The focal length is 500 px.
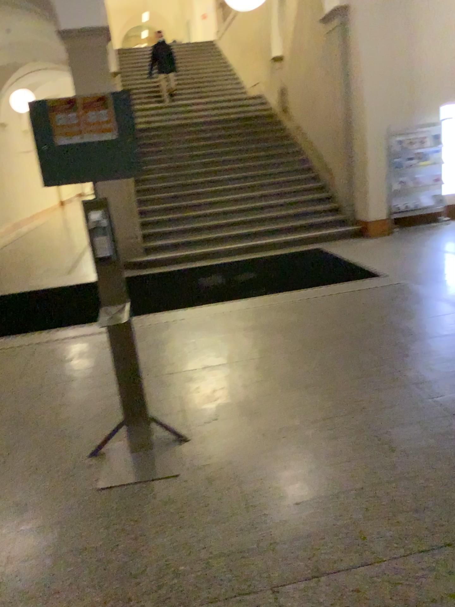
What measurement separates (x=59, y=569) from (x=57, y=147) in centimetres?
186

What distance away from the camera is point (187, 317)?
15.4ft

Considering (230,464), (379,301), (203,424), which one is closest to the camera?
(230,464)

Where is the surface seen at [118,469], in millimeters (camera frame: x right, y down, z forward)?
(-538, 861, 2504)

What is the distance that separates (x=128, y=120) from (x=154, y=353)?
197 cm

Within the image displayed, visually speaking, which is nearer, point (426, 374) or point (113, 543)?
point (113, 543)

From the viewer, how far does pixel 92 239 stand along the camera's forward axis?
7.70 ft

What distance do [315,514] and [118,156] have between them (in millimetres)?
1862

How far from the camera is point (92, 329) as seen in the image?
4.69 meters

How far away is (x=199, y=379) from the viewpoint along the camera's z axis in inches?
134

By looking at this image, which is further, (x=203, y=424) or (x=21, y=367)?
(x=21, y=367)

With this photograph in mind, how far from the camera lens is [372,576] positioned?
174 centimetres

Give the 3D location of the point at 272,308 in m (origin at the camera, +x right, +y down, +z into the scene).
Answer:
(0.43, 0.11, 4.73)

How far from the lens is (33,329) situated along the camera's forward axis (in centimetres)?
484

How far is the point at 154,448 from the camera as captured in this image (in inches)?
104

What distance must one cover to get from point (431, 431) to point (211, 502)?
1167mm

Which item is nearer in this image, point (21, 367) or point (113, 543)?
point (113, 543)

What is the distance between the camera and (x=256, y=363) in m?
3.58

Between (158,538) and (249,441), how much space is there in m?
0.76

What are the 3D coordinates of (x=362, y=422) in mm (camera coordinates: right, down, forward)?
(727, 668, 2680)

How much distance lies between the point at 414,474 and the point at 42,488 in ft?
5.74

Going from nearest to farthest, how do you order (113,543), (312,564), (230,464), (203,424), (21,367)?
(312,564) → (113,543) → (230,464) → (203,424) → (21,367)

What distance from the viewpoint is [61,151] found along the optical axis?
8.03 feet
